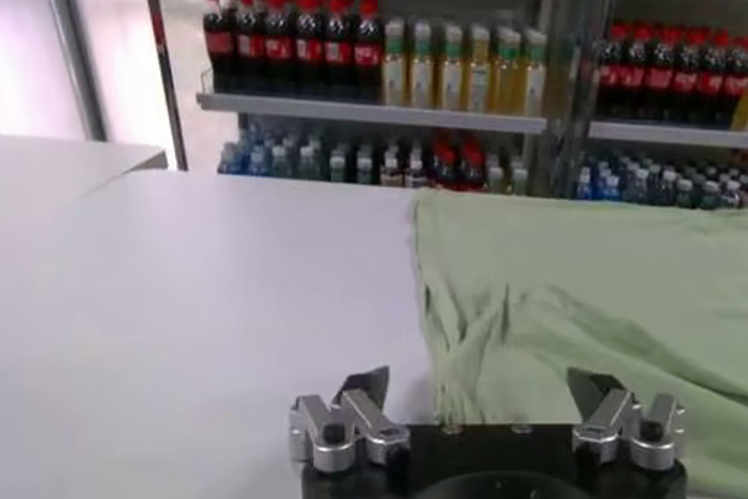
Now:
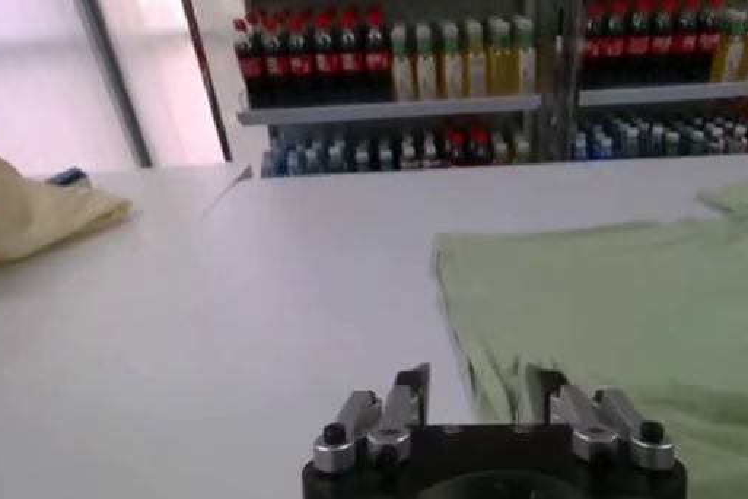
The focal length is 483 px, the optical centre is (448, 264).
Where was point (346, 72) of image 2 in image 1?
[329, 63]
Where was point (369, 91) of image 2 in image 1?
[354, 88]
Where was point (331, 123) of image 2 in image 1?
[306, 119]
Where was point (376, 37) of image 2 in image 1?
[369, 28]
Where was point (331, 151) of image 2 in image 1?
[303, 150]
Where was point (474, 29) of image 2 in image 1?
[480, 36]
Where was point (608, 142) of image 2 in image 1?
[614, 181]
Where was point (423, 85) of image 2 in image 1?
[416, 90]
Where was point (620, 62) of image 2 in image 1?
[638, 94]
